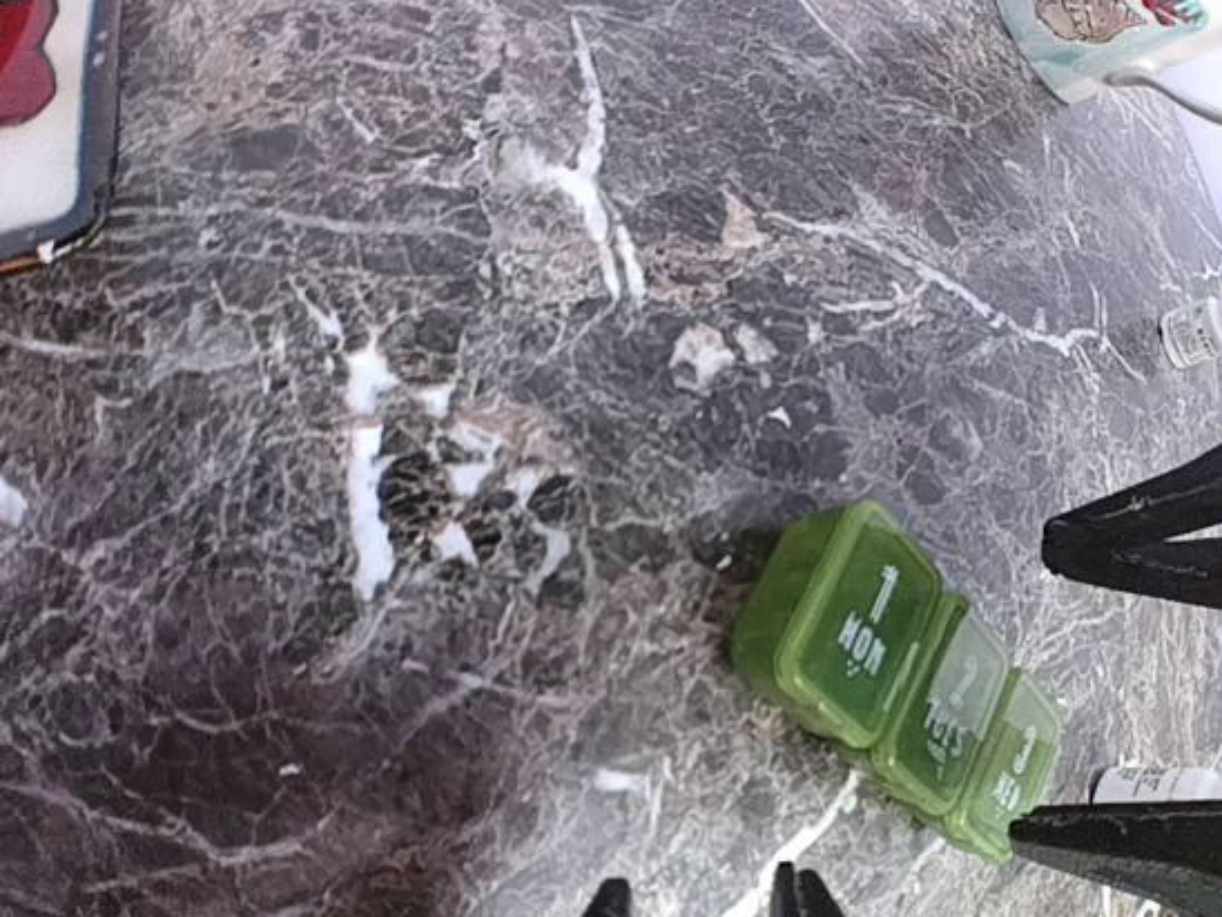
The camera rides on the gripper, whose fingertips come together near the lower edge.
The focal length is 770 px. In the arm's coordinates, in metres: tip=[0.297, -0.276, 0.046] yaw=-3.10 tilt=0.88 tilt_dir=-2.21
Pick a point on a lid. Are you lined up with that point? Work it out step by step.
Lid: pixel (850, 645)
Where the gripper would land if it went straight down: (590, 857)
Offset right in the picture ≈ 0.038 m
Offset up in the picture ≈ 0.036 m
Picture right, in the arm's axes = (cos(yaw), sin(yaw)) = (cos(-3.10), sin(-3.10)) = (-0.999, -0.042)
Picture up, in the arm's axes = (-sin(yaw), cos(yaw)) = (0.042, -0.999)
Move = offset right · picture right + offset up · picture up = 0.038 · (-0.999, -0.042) + 0.036 · (0.042, -0.999) = (-0.036, -0.038) m
Goal = tip + move = (0.297, -0.276) + (-0.036, -0.038) = (0.261, -0.314) m
Length of the move = √((-0.036)² + (-0.038)²) = 0.052 m
Lined up (within 0.02 m)? 0.052 ≥ 0.02, so no
